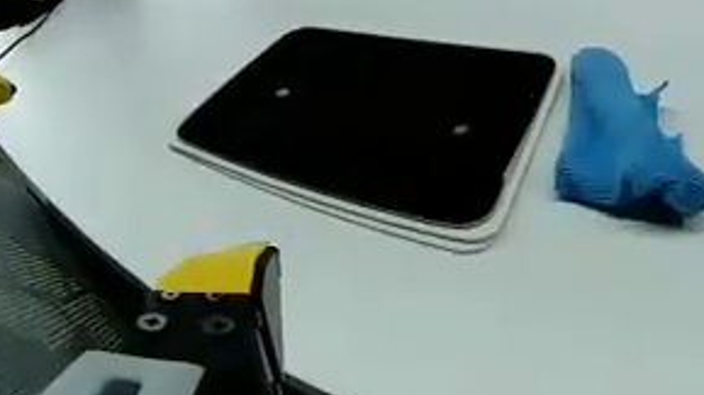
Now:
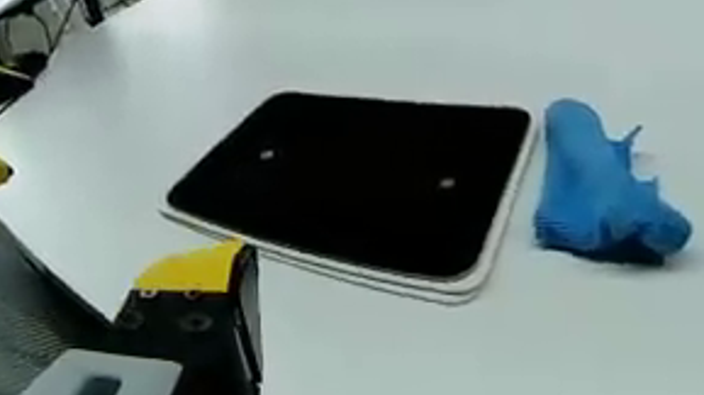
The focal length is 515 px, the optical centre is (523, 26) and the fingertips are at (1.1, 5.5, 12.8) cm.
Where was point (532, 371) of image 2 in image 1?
[543, 328]
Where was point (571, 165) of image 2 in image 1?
[595, 115]
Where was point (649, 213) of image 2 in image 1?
[673, 171]
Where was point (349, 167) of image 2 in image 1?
[367, 106]
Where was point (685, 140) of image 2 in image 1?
out of view
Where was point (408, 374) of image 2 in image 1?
[416, 324]
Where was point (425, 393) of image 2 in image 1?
[432, 345]
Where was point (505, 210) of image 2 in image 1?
[525, 158]
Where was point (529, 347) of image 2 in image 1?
[542, 302]
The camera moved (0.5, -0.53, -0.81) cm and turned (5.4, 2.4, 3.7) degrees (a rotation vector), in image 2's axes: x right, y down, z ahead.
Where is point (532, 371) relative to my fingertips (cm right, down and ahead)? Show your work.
In image 1: (543, 328)
Lens distortion: too large to triangulate
Depth ~ 17.3 cm
Right of the camera ~ 0.4 cm
Down from the camera ~ 13.9 cm
From the fingertips = (right, down, depth) - fingertips = (0.4, 13.9, 17.3) - (1.1, 5.5, 12.8) = (-0.7, 8.4, 4.5) cm
Would the fingertips close on that exact spot? no
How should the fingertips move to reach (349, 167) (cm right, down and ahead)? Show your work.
In image 1: (367, 106)
Lens distortion: too large to triangulate
Depth ~ 30.4 cm
Right of the camera ~ -11.0 cm
Down from the camera ~ 8.9 cm
From the fingertips = (right, down, depth) - fingertips = (-11.0, 8.9, 30.4) - (1.1, 5.5, 12.8) = (-12.1, 3.4, 17.6) cm
Would the fingertips close on that exact spot? no
